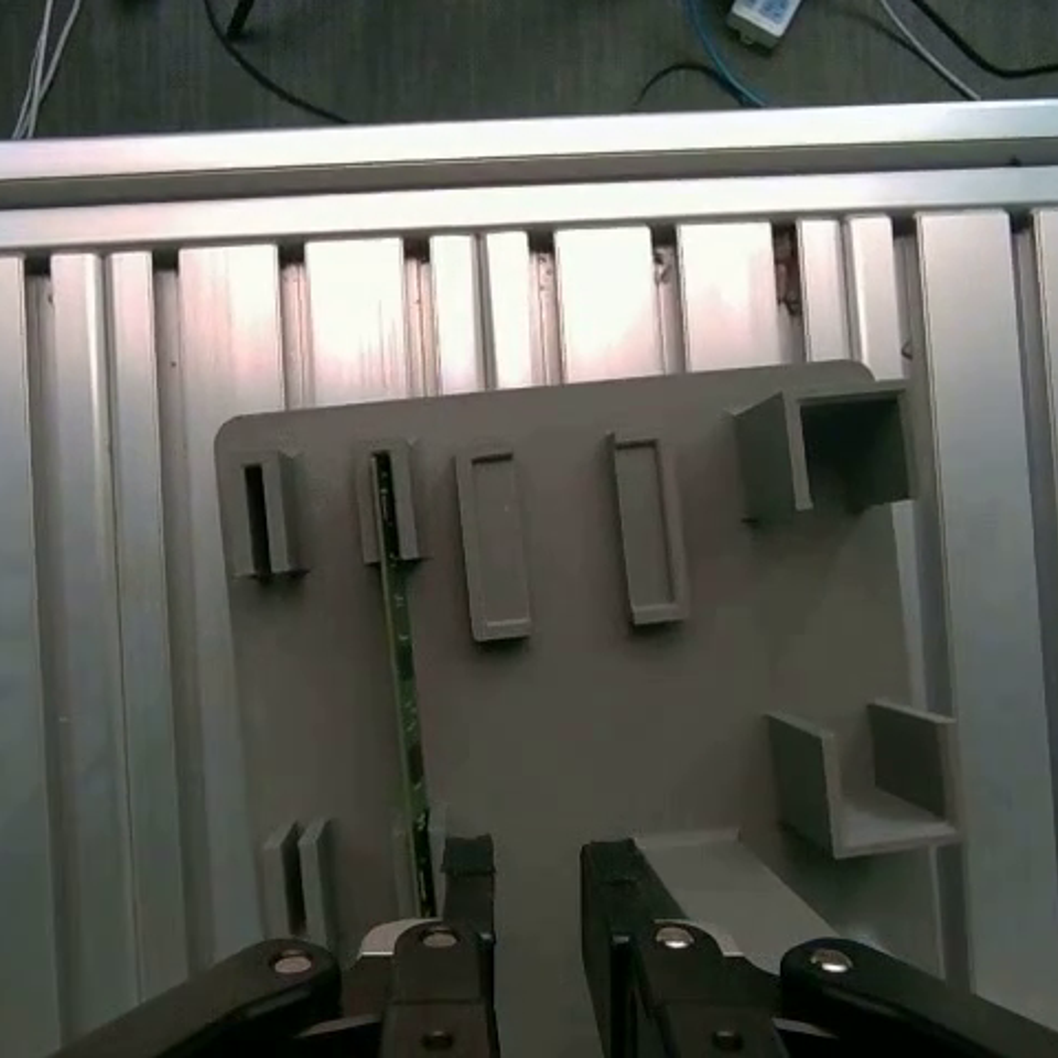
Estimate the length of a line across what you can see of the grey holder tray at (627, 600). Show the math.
Physical size ≈ 20.3 cm
Edge pixels: (248, 751), (907, 688)
Size in pixels = √((907 − 248)² + (751 − 688)²) = 662 px
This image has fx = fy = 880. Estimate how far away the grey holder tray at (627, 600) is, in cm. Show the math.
Depth = focal length × physical size / size in pixels = 880 × 20.3 / 662 = 27.0 cm
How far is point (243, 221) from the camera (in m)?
0.275
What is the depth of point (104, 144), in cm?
27.3
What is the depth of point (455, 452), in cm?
25.7
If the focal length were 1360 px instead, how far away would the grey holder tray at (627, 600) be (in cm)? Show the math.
Depth = focal length × physical size / size in pixels = 1360 × 20.3 / 662 = 41.7 cm
